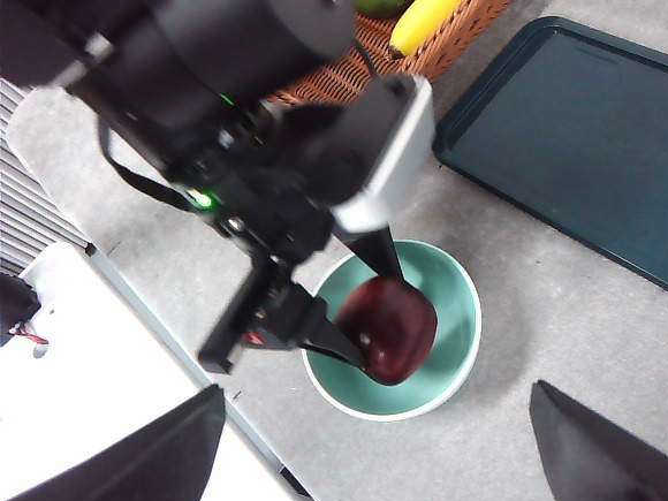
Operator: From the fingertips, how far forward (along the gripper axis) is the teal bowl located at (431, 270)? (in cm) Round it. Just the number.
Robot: 23
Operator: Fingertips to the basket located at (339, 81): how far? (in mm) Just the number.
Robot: 432
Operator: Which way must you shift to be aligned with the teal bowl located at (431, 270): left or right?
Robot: right
